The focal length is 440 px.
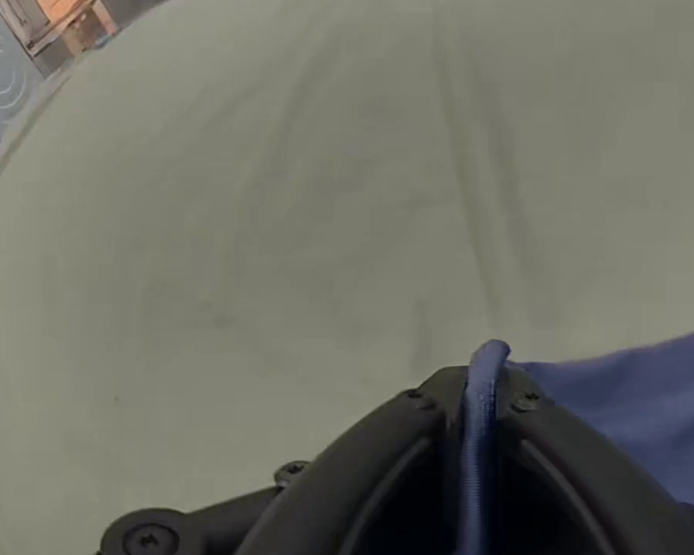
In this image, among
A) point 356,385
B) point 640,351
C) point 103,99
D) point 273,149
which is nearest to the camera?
point 640,351

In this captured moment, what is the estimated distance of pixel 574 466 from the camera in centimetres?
6.8

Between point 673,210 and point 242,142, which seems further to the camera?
point 242,142

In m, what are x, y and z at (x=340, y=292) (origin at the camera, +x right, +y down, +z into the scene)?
(-0.003, 0.008, 0.224)

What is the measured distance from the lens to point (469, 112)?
0.249 meters

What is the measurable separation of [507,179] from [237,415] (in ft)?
0.603

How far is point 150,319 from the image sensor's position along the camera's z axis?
0.893ft

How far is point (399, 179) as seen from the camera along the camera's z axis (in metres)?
0.244

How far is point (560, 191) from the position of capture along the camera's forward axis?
197 millimetres

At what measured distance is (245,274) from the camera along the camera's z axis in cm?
25.6

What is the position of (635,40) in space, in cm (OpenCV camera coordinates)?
(19.3, -16.2, 22.3)

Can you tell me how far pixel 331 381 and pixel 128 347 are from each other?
0.150 m

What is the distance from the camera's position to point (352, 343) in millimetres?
207

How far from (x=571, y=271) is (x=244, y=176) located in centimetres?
22.3

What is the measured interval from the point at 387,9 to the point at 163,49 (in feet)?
1.193

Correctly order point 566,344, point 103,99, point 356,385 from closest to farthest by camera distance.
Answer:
point 566,344, point 356,385, point 103,99

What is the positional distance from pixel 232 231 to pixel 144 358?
0.097m

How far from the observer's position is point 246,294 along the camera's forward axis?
24.8cm

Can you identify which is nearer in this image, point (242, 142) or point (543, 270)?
point (543, 270)

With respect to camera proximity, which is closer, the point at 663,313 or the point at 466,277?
the point at 663,313

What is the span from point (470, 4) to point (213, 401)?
0.355 metres

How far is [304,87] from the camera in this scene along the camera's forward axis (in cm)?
33.5

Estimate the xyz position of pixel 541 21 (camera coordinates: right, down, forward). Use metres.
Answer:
(0.141, -0.195, 0.269)
